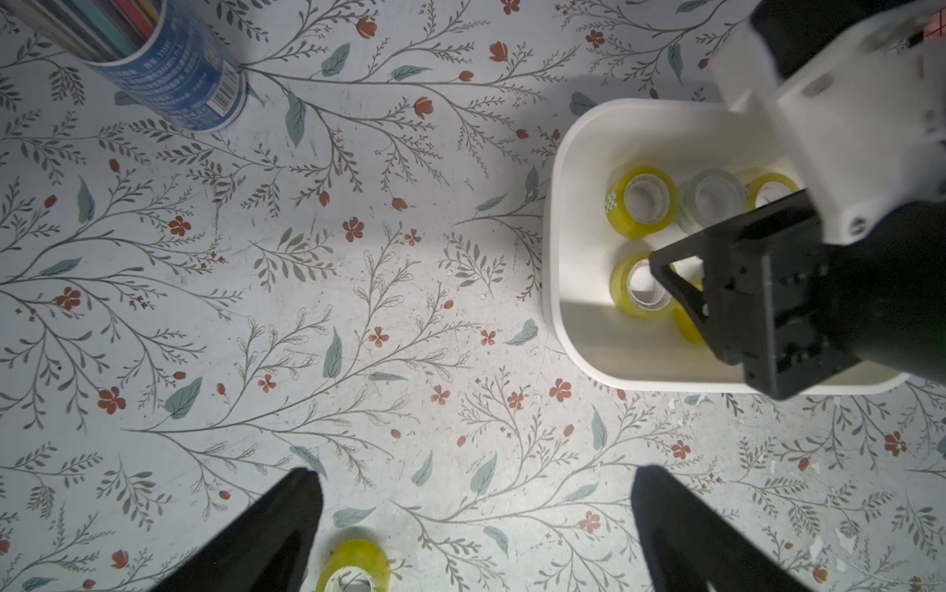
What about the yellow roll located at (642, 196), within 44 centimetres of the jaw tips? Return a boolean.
True

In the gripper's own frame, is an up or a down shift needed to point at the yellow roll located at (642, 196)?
Up

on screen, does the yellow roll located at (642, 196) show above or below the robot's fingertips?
Above

